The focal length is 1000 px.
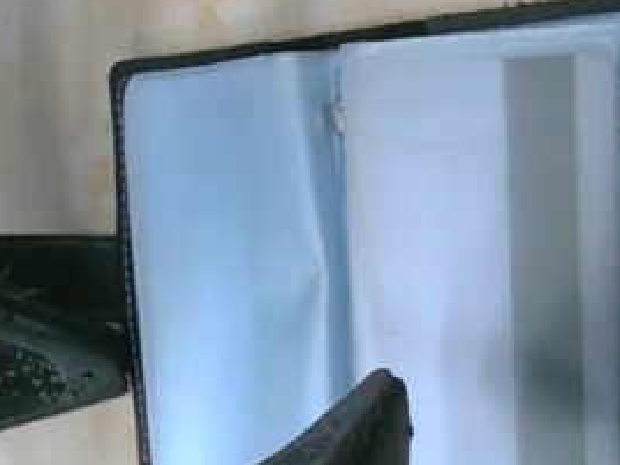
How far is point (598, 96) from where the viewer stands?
0.473ft

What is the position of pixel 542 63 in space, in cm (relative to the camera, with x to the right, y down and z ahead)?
(3.6, -2.6, 15.1)

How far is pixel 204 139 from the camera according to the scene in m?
0.21

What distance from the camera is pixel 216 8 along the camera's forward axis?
0.746 ft

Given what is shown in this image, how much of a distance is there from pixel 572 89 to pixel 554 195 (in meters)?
0.02

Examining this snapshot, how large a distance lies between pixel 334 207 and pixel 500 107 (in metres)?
0.04

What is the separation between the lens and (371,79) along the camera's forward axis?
17.7 cm

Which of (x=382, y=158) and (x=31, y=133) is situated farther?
(x=31, y=133)

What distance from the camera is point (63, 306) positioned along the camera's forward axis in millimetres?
260

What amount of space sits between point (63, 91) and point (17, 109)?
0.078 ft

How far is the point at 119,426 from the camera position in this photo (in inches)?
10.57

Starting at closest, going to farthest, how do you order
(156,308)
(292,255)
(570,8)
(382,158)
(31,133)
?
(570,8) → (382,158) → (292,255) → (156,308) → (31,133)

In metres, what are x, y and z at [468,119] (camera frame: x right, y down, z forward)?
(0.026, -0.018, 0.162)

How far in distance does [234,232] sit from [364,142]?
0.144ft

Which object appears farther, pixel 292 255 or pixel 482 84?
pixel 292 255

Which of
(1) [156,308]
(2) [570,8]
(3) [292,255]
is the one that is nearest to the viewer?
(2) [570,8]

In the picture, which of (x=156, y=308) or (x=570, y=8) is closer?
(x=570, y=8)

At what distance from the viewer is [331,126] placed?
18.9 centimetres

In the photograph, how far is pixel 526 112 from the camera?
0.15m

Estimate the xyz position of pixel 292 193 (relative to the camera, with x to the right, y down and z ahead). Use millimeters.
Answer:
(-2, -7, 196)

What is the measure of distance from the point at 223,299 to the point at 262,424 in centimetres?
2.7

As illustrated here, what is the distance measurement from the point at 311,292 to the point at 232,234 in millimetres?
26

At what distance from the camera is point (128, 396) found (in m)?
0.26
